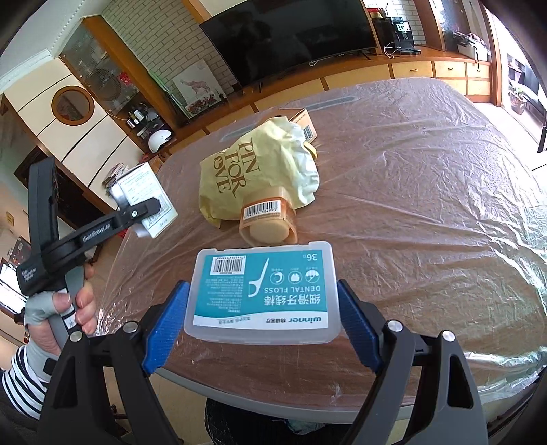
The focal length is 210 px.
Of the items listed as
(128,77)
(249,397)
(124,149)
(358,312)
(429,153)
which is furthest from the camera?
(124,149)

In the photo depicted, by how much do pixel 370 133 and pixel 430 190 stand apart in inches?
4.43

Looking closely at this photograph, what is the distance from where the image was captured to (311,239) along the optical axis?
0.18 m

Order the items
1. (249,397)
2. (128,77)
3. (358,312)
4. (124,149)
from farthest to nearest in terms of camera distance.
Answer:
1. (124,149)
2. (128,77)
3. (249,397)
4. (358,312)

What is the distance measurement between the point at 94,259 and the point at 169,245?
344.7 centimetres

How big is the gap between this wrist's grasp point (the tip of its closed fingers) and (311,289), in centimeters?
3.9

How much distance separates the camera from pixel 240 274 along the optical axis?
0.11 metres

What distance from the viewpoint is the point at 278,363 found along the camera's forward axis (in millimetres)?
135

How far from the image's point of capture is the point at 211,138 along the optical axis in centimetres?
42.7

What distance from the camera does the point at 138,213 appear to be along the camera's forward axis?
0.17 meters

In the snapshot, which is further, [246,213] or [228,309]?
[246,213]

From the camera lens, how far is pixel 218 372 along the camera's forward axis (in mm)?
148

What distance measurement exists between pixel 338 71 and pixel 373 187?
59.93 inches

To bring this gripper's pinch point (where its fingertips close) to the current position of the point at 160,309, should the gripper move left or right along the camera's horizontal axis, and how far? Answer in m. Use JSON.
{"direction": "left", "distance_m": 0.049}

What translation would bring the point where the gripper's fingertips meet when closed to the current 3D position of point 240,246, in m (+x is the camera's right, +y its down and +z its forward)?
(-0.024, -0.020, 0.083)

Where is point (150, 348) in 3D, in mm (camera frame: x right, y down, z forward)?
(-44, 45, 63)

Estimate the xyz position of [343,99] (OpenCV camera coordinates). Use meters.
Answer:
(0.136, -0.225, 0.290)

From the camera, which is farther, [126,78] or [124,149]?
[124,149]

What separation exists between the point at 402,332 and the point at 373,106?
1.026 ft

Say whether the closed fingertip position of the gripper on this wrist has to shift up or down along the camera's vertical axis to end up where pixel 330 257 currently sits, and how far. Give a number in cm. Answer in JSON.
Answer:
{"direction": "up", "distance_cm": 2.2}

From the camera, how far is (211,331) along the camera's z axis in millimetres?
95

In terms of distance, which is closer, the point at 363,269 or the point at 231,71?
the point at 363,269

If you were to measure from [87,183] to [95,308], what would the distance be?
1864 mm

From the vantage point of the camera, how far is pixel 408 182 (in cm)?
16.2

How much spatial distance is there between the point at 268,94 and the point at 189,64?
37.39 inches

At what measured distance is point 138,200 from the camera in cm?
19.0

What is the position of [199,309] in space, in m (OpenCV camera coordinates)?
(-0.034, 0.041, 0.102)
